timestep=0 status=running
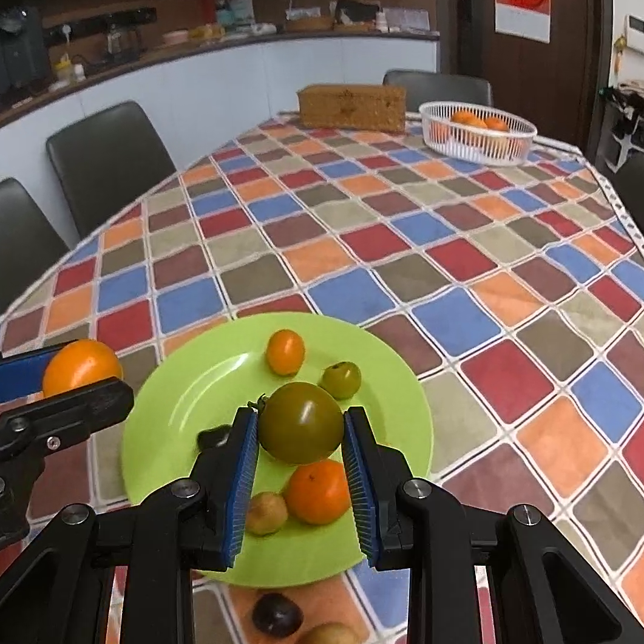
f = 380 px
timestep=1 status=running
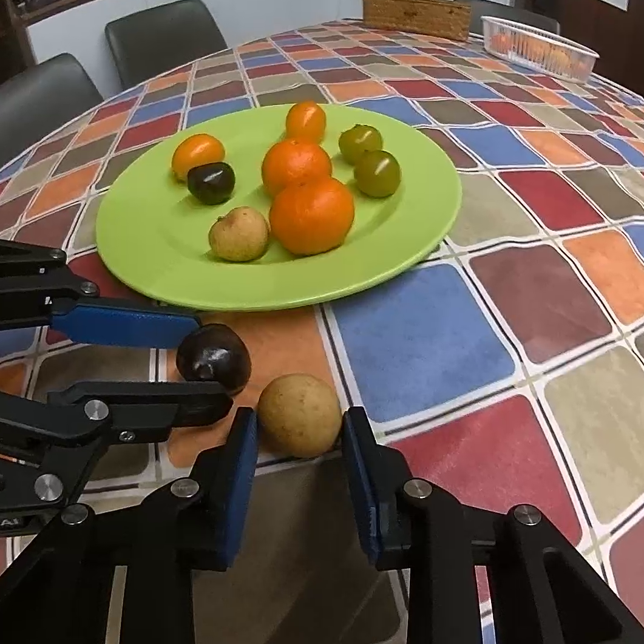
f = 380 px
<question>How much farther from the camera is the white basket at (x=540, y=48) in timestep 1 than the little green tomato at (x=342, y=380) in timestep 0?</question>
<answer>19.5 centimeters</answer>
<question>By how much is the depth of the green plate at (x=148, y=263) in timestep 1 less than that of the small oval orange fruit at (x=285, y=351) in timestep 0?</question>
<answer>11.3 centimeters</answer>
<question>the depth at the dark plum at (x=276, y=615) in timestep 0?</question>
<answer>15.4 centimeters</answer>
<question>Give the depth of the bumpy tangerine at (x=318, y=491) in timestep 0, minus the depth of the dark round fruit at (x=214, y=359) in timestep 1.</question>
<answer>6.4 centimeters</answer>
